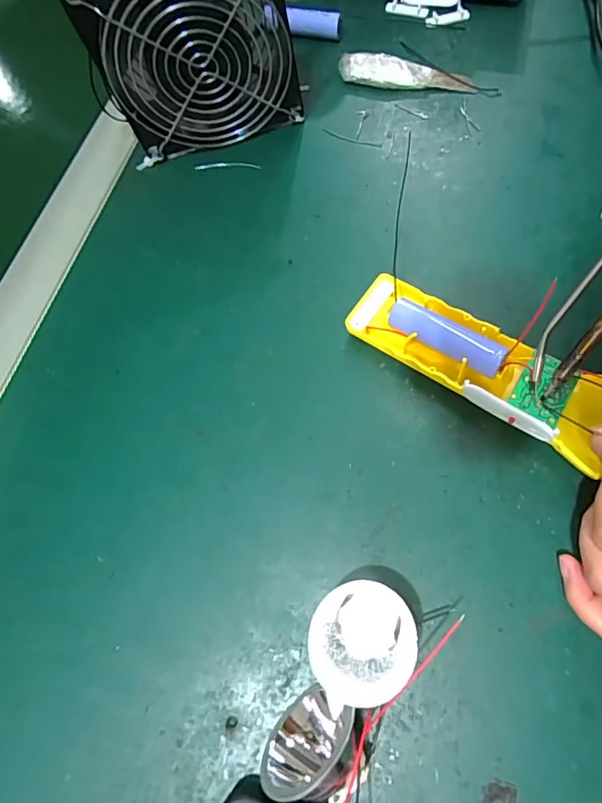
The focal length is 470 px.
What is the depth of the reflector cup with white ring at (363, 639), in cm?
21.3
